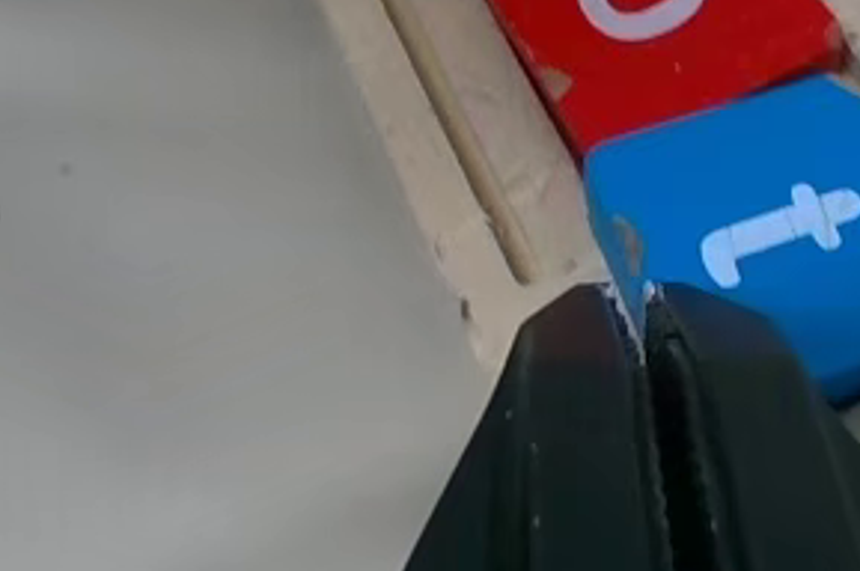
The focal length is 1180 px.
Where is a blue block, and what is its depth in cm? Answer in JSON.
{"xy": [772, 203], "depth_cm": 11.7}
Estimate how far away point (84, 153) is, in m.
0.15
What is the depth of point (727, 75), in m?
0.13
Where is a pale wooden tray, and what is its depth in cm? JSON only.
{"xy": [486, 173], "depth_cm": 13.5}
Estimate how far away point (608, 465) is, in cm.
7.1
